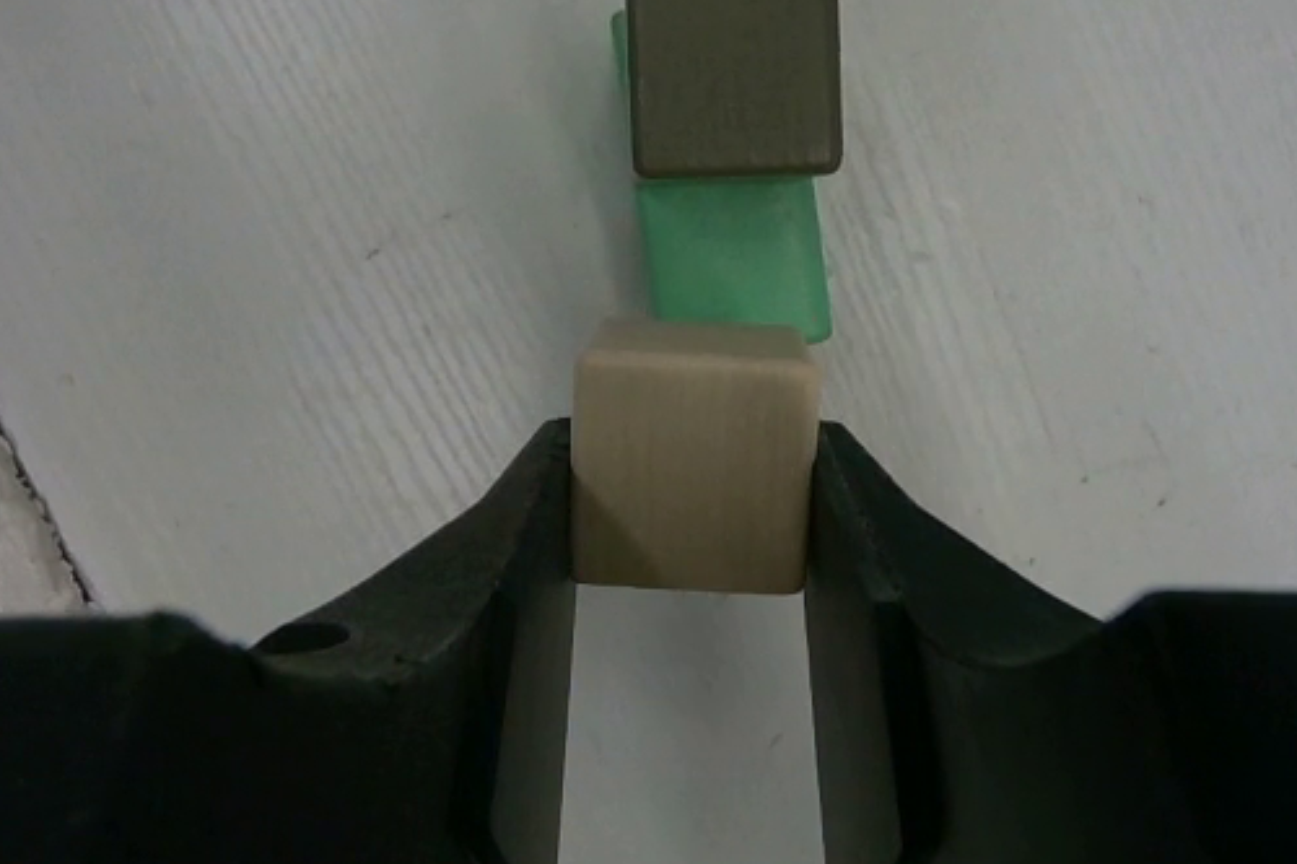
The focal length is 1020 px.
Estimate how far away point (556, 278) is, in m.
0.193
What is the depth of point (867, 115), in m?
0.197
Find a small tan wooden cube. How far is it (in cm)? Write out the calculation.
Position in the image: (696, 416)
Endpoints: (574, 450), (810, 461)
Span in pixels = sqrt((810 - 574)**2 + (461 - 450)**2) = 236 px
Actual span ~ 2.9 cm
Distance = focal length * actual span / span in pixels = 1020 * 2.9 / 236 = 12.5 cm
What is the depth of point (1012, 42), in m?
0.199
